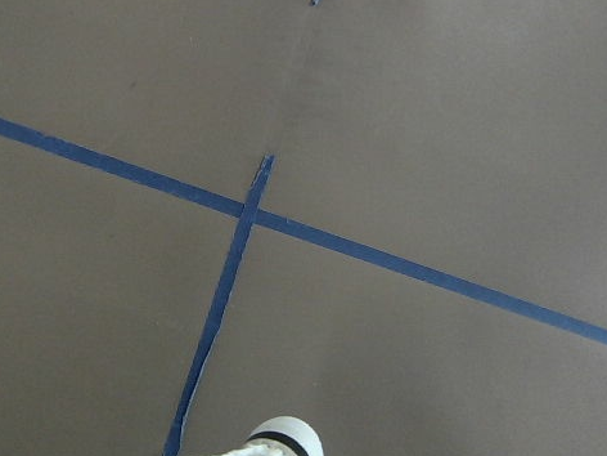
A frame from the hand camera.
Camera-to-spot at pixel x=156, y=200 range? 33.8 cm
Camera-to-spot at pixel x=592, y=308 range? 40.6 cm
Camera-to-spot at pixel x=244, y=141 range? 35.4 cm
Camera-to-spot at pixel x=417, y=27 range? 39.1 cm
